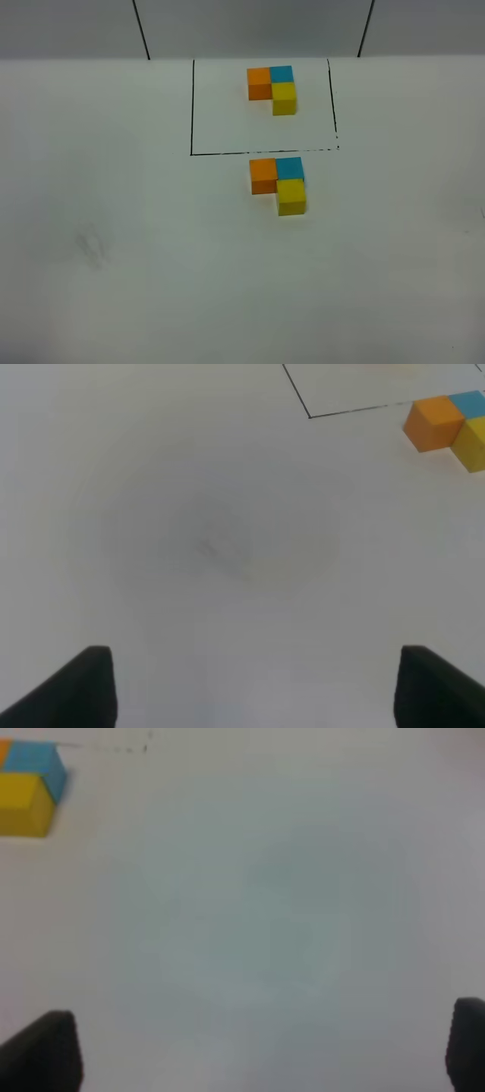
Question: Compute the lateral displacement of the blue block at <34, 759> from the center of the fingertips. In cm, please. Reply in plain English.
Answer: Measured left/right from the fingertips, the blue block at <34, 759> sits 18.3 cm left.

Question: How much more forward travel do the fingers need to be level with the blue block at <34, 759> (cm)? Reply in plain English.
Answer: The along-axis distance from the fingertips to the blue block at <34, 759> works out to 35.1 cm.

Question: in gripper-cam coordinates, is the blue block at <34, 759> an up move or a down move? Reply in plain English.
Answer: Judging by the wrist camera, the tool tip reaches alignment with the blue block at <34, 759> by moving up.

